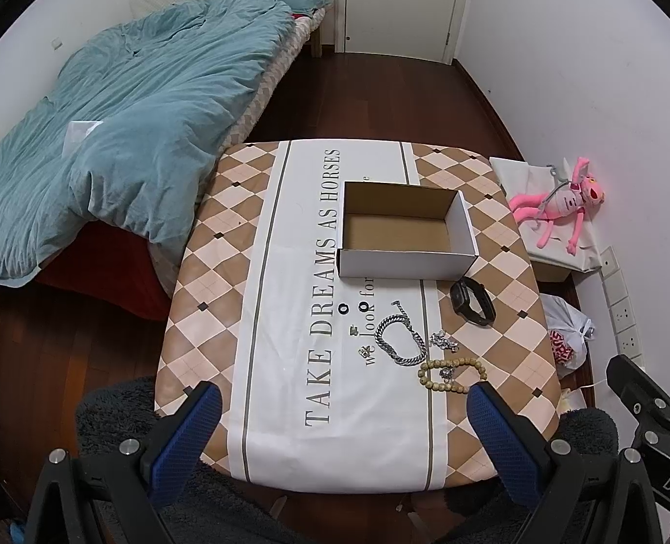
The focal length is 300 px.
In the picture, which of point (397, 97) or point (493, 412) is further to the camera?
point (397, 97)

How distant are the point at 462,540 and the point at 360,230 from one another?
45.5 cm

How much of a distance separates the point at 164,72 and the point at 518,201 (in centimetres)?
114.1

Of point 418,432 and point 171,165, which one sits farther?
point 171,165

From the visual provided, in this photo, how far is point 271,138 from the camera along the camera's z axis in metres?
1.285

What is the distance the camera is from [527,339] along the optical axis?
35.9 cm

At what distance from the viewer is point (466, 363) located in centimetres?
35.1

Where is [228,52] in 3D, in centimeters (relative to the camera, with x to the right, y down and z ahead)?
(-29.5, -61.5, 62.3)

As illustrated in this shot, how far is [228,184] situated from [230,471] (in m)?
0.469

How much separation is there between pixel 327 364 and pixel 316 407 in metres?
0.055

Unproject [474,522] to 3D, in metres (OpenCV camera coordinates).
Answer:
(0.174, 0.308, 0.241)

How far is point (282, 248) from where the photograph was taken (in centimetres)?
44.1

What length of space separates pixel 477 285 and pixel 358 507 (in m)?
0.629

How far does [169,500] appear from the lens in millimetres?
58

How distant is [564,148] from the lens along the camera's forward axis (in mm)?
822

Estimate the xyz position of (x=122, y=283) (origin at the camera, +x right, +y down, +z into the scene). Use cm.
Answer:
(-48.3, 1.6, 55.6)

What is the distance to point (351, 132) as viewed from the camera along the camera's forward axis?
4.299 feet

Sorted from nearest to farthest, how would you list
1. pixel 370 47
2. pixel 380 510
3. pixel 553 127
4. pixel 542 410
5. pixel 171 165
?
pixel 542 410, pixel 171 165, pixel 380 510, pixel 553 127, pixel 370 47

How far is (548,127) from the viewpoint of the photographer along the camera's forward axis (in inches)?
35.66

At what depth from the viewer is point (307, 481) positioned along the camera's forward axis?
0.292 m

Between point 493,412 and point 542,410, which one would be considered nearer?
point 493,412

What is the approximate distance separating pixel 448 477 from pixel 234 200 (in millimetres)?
531

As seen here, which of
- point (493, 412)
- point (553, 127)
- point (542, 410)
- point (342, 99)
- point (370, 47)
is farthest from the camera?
point (370, 47)
